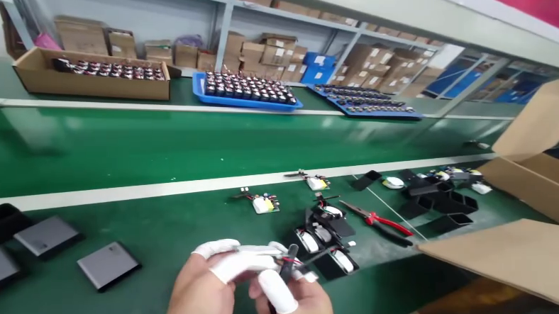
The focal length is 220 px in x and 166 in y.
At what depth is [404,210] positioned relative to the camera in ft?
1.920

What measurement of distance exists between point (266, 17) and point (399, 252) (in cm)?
345.1

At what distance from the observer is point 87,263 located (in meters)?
0.225

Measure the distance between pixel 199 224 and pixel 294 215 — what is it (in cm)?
19.3

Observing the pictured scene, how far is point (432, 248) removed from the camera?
0.379 metres

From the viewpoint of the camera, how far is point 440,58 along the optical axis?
5.021m

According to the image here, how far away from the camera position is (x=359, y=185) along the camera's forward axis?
588mm

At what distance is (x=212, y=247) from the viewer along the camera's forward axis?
230mm

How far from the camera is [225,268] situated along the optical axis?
170 millimetres

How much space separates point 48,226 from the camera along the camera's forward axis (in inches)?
9.71

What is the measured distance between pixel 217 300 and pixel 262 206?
26.9 cm

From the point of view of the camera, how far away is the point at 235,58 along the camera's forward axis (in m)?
2.900

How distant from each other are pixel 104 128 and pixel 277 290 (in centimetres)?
87.3

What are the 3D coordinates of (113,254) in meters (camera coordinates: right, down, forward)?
(-0.218, 0.171, 0.245)

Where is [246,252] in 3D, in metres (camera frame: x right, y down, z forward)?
(-0.031, 0.118, 0.195)

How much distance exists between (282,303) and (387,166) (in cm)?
65.1

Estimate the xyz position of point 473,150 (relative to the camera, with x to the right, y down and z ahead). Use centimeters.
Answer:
(89.7, -2.7, 124.9)

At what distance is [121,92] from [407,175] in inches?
37.18
